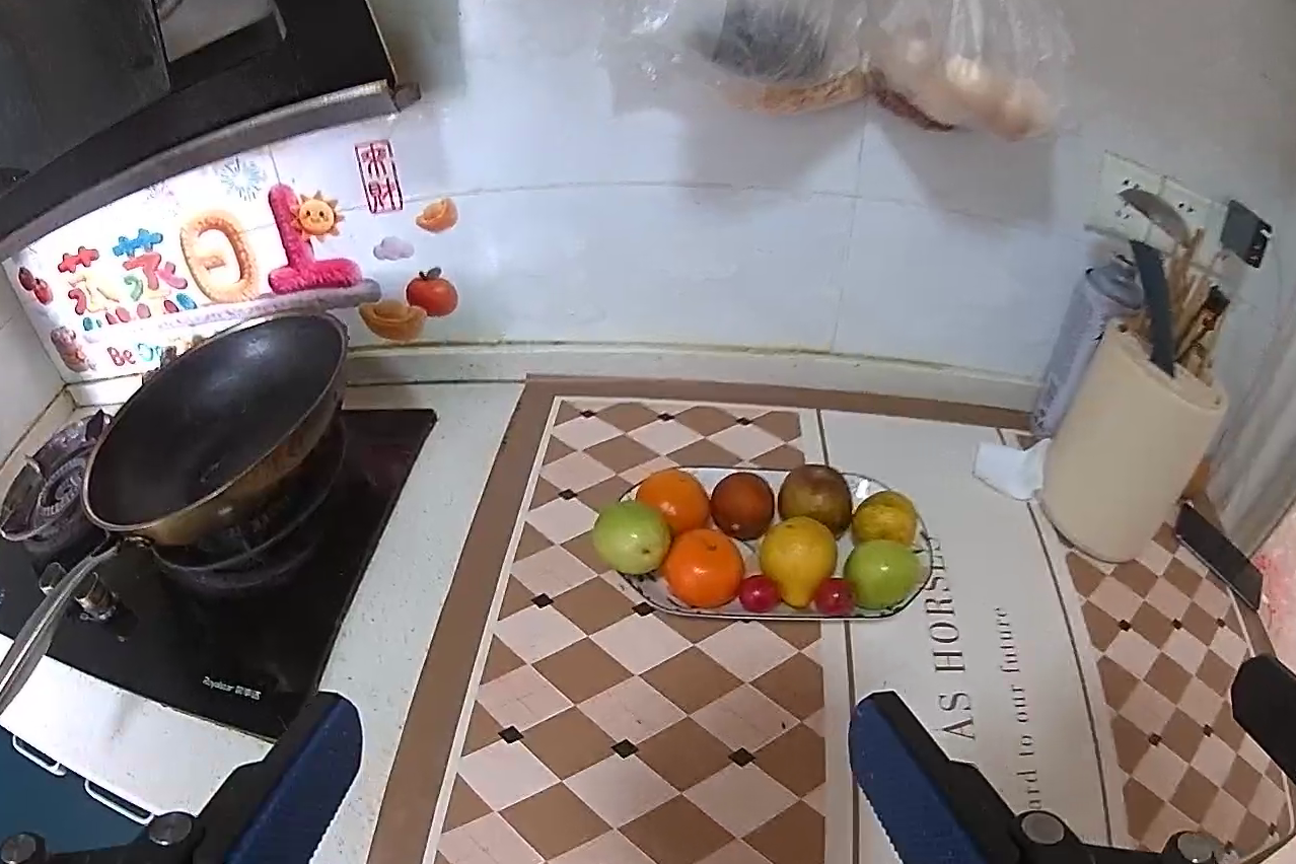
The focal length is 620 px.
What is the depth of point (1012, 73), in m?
0.296
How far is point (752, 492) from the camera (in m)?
0.492
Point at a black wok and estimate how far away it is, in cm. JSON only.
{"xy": [218, 438], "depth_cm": 58.2}
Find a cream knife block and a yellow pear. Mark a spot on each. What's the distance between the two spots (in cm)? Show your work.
Cream knife block: pixel (1131, 463), depth ≈ 40.3 cm
Yellow pear: pixel (798, 555), depth ≈ 44.4 cm
Difference in the image plane ≈ 33.4 cm
Depth difference = 44.4 - 40.3 = 4.1 cm
Distance = √(difference in the image plane² + depth difference²) = √(33.4² + 4.1²) = 33.7 cm
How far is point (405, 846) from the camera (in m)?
0.374
